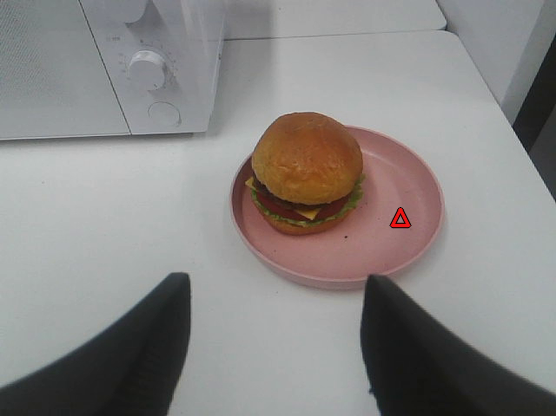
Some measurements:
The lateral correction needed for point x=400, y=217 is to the right.
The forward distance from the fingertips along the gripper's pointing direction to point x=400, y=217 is 28.5 centimeters.
